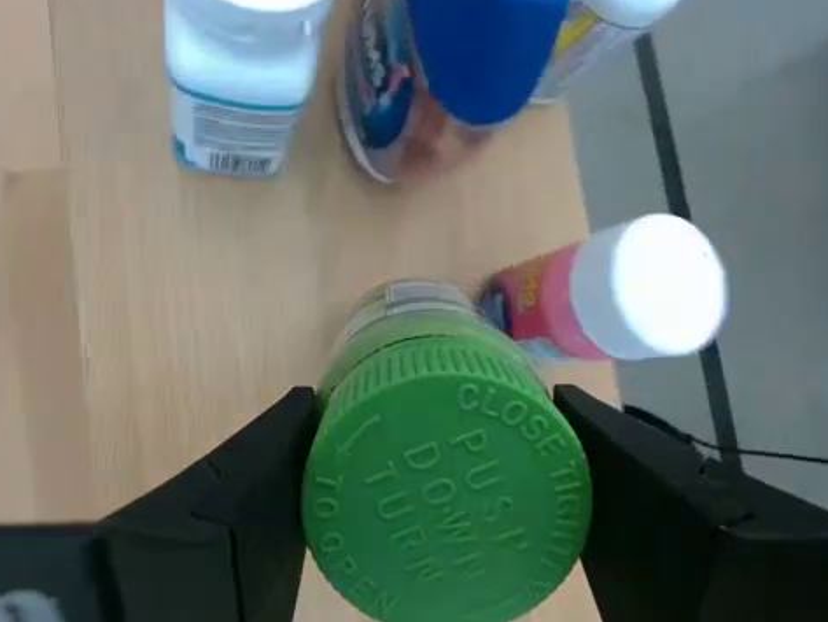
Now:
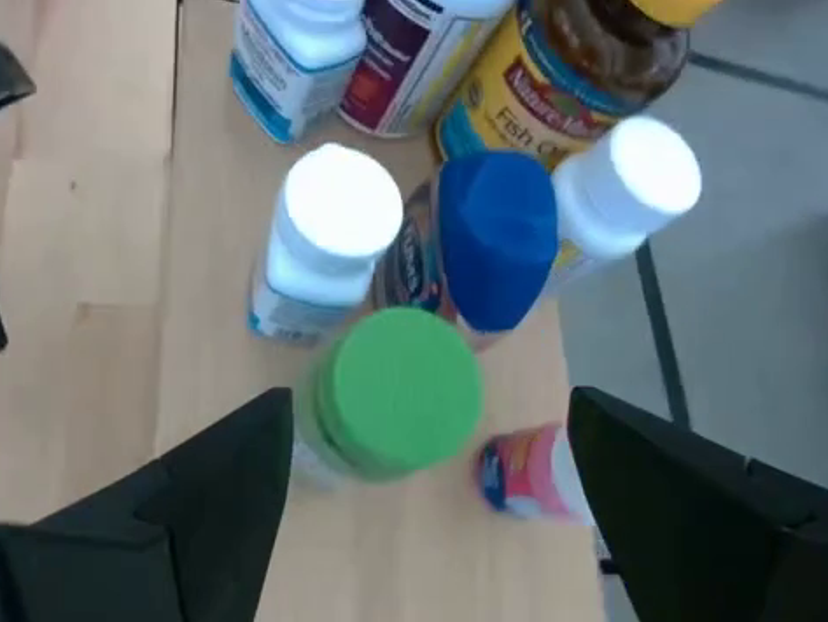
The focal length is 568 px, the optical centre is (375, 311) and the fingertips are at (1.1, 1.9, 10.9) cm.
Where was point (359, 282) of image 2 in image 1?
[299, 65]
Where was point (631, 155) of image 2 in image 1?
out of view
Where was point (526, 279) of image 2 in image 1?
[527, 42]
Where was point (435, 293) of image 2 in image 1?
[406, 77]
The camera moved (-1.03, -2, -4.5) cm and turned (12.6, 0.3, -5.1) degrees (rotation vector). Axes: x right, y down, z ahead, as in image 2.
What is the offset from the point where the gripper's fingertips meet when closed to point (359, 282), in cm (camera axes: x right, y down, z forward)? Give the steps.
In image 1: (299, 65)
Lens distortion: small
Without the rotation = (299, 65) rotated by (-12.6, -0.3, 5.1) degrees = (317, 197)
Parallax in y = 197 − 282 = -85 px
Pixels from centre = 197 − 311 = -114 px
Depth = (focal length × move down − pixels from centre × move ahead) / parallax = (568 × (-2) − (-114) × (-4.5)) / (-85) = (-1136 − 513) / (-85) = -1649 / (-85) = 19.4 cm
Right of the camera = (x − centre x) × depth / focal length = (359 − 375) × 19.4 / 568 = -0.5 cm
Down from the camera = (y − centre y) × depth / focal length = (282 − 311) × 19.4 / 568 = -1.0 cm
Offset = (right, down, depth) − fingertips = (-0.5, -1.0, 19.4) − (1.1, 1.9, 10.9) = (-1.6, -2.9, 8.5) cm
Would the fingertips close on that exact spot? no
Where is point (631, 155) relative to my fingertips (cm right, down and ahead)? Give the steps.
In image 1: out of view, so can't triangulate
Estimated depth ≈ 21.3 cm
Right of the camera = (x − centre x) × depth / focal length = (631 − 375) × 21.3 / 568 = 9.6 cm
Down from the camera = (y − centre y) × depth / focal length = (155 − 311) × 21.3 / 568 = -5.9 cm
Offset = (right, down, depth) − fingertips = (9.6, -5.9, 21.3) − (1.1, 1.9, 10.9) = (8.5, -7.8, 10.4) cm
Would the fingertips close on that exact spot? no
